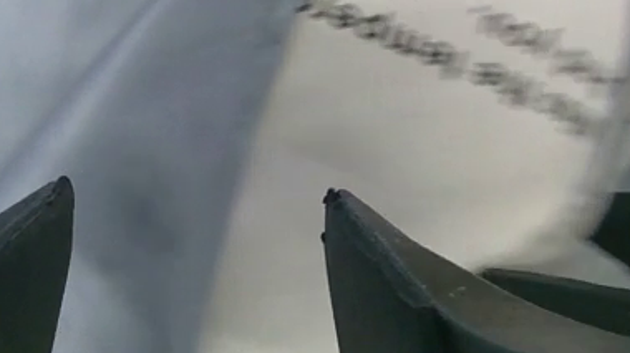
To fix the centring error on the pillowcase hem near (196, 153), should the camera be rotated left or right?
A) left
B) right
A
Which way must the camera pan, right or left, for the pillowcase hem near (196, 153) to leave the frame without ever passing the middle?
A) right
B) left
A
